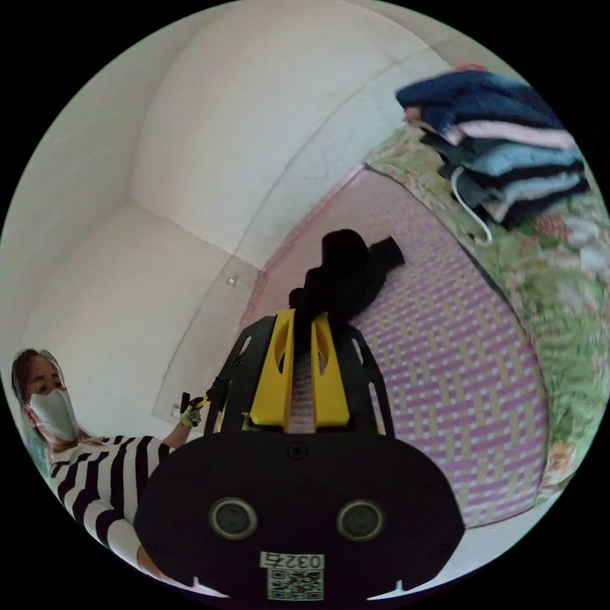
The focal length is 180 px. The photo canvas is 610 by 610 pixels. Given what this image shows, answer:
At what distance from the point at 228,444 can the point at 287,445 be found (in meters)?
0.019

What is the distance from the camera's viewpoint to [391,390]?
0.286m

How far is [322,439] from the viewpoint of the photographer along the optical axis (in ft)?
0.155

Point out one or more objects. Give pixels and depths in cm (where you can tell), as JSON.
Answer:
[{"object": "mat", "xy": [445, 356], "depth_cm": 23.6}, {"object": "black pants", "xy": [348, 273]}, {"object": "floral quilt", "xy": [572, 286]}]

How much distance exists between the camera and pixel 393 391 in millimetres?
282

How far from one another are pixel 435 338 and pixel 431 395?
0.097m

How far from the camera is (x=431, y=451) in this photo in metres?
0.178

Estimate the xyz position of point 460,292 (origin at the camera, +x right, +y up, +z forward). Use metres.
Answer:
(0.277, 0.033, 0.250)

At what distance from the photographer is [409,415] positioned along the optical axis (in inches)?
9.38

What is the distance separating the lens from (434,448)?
7.02 inches

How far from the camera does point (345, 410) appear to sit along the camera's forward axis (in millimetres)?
62

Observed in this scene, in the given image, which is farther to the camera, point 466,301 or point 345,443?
point 466,301

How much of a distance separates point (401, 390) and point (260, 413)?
297 millimetres

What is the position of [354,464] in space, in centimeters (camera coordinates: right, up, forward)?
(1.4, -4.5, 4.0)

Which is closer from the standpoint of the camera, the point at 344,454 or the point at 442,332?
the point at 344,454

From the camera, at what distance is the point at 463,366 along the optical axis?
204 millimetres

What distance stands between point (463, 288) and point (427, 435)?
0.255 metres
